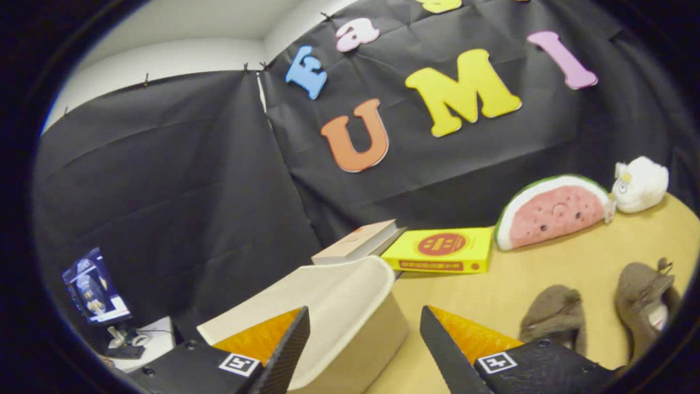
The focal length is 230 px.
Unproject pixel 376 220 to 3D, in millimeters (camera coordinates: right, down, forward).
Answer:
(116, 118, 1001)

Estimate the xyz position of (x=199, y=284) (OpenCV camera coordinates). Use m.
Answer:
(-0.700, 0.433, 0.785)

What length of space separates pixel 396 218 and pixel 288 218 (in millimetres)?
547

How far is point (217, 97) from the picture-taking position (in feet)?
3.33

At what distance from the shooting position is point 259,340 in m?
0.09

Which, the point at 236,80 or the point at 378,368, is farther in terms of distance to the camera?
the point at 236,80

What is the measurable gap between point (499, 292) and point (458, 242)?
0.21 metres

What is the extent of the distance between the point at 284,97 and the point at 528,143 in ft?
4.08

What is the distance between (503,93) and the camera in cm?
57.8

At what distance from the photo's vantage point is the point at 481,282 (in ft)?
1.25

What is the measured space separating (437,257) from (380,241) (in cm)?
23.8

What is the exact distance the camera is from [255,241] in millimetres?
1006

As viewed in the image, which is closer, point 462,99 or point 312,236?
point 462,99

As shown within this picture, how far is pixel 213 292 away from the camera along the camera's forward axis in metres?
0.81

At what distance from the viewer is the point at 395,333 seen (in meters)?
0.29

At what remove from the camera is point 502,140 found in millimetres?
628

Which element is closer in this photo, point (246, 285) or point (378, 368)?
point (378, 368)
